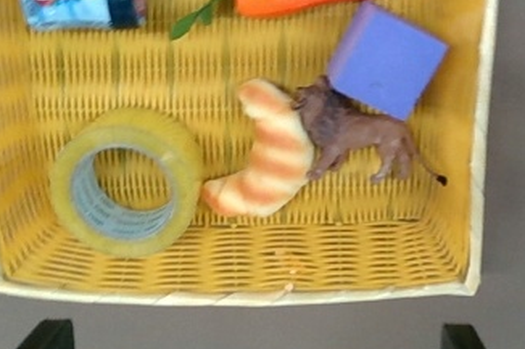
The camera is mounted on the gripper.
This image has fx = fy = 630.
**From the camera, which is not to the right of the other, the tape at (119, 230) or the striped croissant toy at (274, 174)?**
the tape

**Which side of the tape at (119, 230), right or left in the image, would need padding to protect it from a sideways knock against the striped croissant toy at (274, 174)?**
right

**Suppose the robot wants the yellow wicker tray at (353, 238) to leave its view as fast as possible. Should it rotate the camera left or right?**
left

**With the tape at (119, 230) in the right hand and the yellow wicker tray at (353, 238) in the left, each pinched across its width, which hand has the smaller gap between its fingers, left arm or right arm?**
right arm

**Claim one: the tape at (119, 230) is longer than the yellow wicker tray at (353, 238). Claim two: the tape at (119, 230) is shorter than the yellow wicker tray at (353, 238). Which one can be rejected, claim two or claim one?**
claim one

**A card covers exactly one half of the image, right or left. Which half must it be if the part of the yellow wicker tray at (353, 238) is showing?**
left

